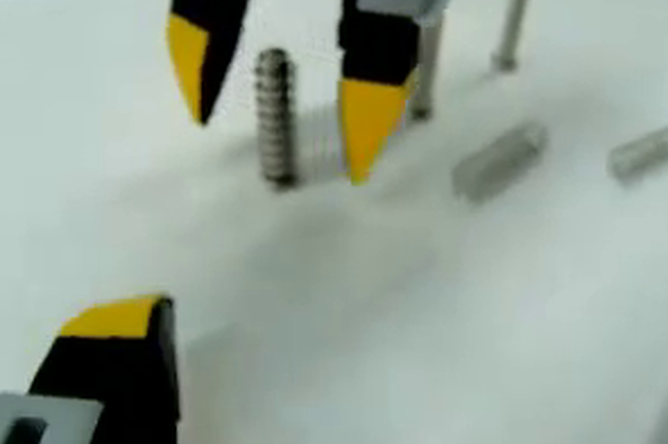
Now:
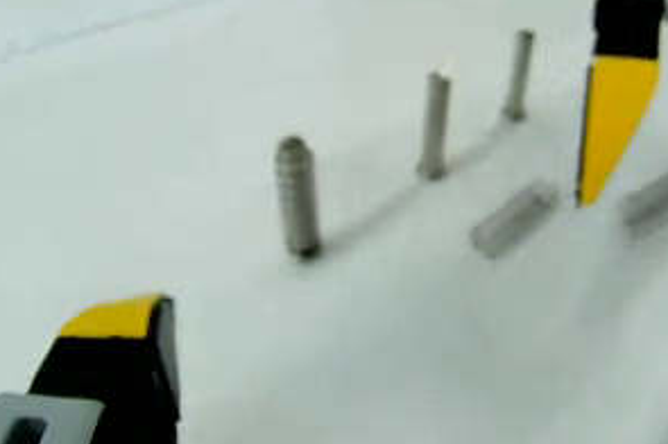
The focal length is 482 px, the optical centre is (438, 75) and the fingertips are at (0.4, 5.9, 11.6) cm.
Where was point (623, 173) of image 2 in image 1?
[611, 129]
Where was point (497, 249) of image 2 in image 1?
[483, 192]
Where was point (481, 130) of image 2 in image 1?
[471, 74]
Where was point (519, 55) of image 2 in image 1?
[514, 3]
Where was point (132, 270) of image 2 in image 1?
[107, 207]
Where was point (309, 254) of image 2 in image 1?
[286, 182]
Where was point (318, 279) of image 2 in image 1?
[296, 208]
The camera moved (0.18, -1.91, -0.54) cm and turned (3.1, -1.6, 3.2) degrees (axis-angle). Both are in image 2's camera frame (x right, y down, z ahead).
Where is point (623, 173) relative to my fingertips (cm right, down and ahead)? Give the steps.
Match in image 1: (611, 129)
Lens distortion: too large to triangulate
Depth ≈ 26.0 cm
Right of the camera ≈ 10.7 cm
Down from the camera ≈ 5.7 cm
Offset = (right, down, depth) - fingertips = (10.7, 5.7, 26.0) - (0.4, 5.9, 11.6) = (10.3, -0.2, 14.4) cm
Between the fingers? no
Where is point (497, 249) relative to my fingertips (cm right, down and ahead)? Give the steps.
Match in image 1: (483, 192)
Lens distortion: too large to triangulate
Depth ≈ 20.6 cm
Right of the camera ≈ 2.6 cm
Down from the camera ≈ 7.9 cm
Offset = (right, down, depth) - fingertips = (2.6, 7.9, 20.6) - (0.4, 5.9, 11.6) = (2.2, 2.0, 9.0) cm
Between the fingers? no
